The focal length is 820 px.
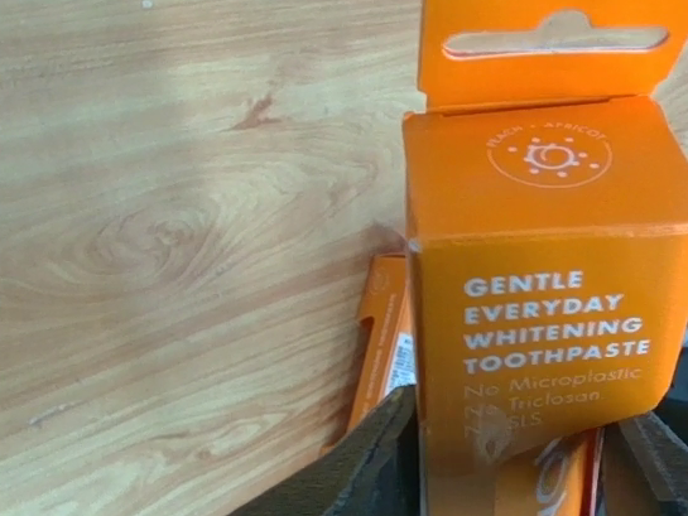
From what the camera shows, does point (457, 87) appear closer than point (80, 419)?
Yes

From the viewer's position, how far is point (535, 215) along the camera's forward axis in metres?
0.095

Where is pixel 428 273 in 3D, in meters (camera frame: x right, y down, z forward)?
(0.010, 0.002, 0.096)

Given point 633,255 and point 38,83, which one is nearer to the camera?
point 633,255

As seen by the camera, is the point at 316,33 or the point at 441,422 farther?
the point at 316,33

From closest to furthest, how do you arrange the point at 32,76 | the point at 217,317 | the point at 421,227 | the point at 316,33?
the point at 421,227
the point at 32,76
the point at 217,317
the point at 316,33

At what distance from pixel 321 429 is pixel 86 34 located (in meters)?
0.194

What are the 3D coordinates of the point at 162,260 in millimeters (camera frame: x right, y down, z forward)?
(-68, 2, 340)

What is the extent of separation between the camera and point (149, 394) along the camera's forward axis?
338 millimetres

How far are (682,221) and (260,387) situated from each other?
11.58 inches

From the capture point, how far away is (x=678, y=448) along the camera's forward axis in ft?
0.336

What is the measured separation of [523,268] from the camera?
9.6cm

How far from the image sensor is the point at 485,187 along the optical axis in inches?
3.90

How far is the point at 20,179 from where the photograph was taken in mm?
306

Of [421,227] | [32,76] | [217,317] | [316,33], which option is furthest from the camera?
[316,33]

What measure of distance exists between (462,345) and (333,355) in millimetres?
297

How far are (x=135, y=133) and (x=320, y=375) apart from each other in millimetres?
136

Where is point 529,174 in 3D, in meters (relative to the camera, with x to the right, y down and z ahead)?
(0.023, -0.010, 0.100)

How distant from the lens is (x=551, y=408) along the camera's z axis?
0.111 metres

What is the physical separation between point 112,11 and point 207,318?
0.394 ft

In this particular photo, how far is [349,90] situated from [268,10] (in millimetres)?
52

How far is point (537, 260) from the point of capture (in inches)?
3.76

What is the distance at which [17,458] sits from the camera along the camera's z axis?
0.307m
